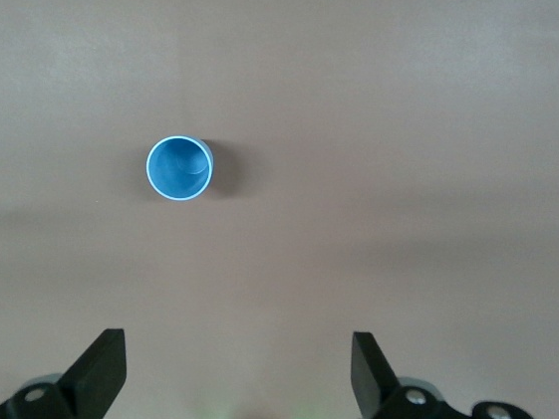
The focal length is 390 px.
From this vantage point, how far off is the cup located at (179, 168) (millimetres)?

560

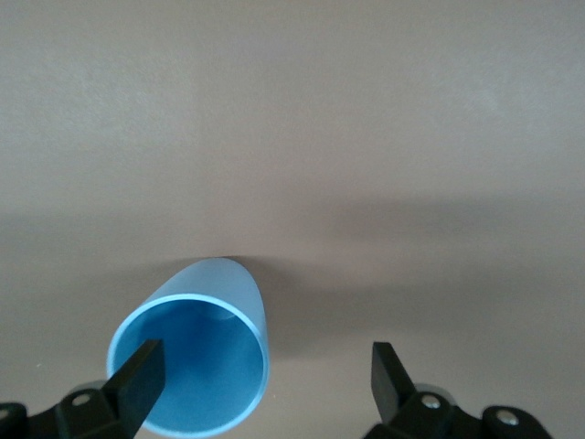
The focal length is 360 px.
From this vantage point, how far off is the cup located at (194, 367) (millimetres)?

225

